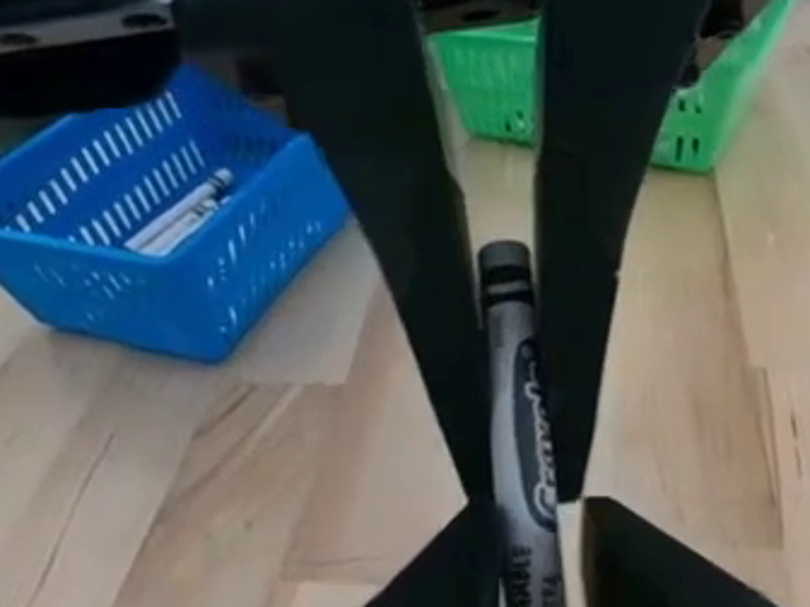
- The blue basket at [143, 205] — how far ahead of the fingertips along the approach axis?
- Estimated 26cm.
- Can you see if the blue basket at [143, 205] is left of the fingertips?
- yes
